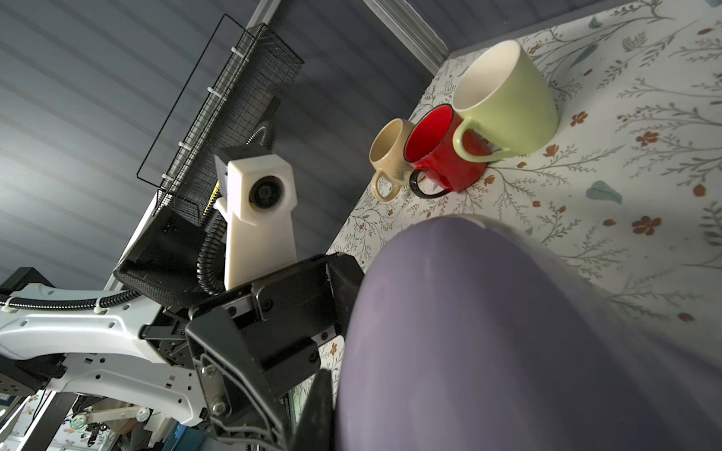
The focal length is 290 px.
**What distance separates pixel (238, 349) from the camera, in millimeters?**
That's 136 mm.

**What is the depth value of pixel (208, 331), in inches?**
5.7 in from the camera.

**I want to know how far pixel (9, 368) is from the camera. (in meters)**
It's about 0.303 m away.

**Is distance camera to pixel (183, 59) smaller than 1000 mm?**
Yes.

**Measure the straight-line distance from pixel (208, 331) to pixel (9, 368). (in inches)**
Close to 14.3 in.

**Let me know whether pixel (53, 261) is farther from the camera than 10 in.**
Yes.

